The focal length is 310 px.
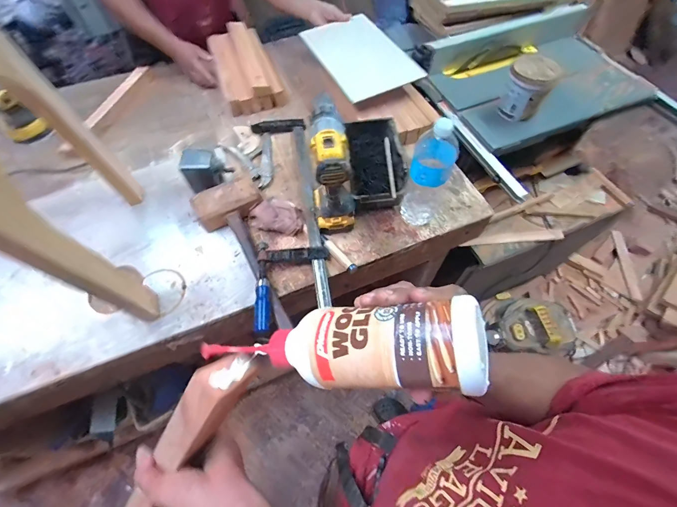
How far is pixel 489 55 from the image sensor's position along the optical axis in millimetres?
1015

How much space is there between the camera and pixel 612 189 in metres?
1.15

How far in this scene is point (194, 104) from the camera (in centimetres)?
102.1

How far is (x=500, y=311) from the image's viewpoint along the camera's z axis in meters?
1.13

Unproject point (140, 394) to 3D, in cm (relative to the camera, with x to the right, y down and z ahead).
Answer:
(-60.7, 43.4, 95.2)

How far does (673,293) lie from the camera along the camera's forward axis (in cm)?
145.1

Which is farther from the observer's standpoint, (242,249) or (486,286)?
(486,286)

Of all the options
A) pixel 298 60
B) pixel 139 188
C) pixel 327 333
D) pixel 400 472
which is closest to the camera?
pixel 327 333

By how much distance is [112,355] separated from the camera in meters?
0.59

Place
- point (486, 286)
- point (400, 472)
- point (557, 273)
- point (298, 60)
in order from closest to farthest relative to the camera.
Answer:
point (400, 472) → point (298, 60) → point (557, 273) → point (486, 286)

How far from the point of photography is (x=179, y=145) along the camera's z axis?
0.87 metres

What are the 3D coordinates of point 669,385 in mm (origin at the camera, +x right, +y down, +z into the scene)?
(289, 116, 272)

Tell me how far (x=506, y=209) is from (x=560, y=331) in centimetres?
43.1

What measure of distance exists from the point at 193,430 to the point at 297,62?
100.8 cm

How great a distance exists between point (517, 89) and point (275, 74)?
2.261 ft

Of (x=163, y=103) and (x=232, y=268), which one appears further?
(x=163, y=103)

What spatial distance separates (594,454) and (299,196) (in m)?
0.69

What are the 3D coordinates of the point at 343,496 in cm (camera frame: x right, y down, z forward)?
(0.8, 38.4, 49.1)

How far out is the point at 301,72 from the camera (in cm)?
95.6

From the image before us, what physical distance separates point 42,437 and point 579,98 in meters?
1.72

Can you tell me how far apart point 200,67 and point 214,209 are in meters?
0.58

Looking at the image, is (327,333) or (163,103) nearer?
(327,333)

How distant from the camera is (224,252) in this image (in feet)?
2.32
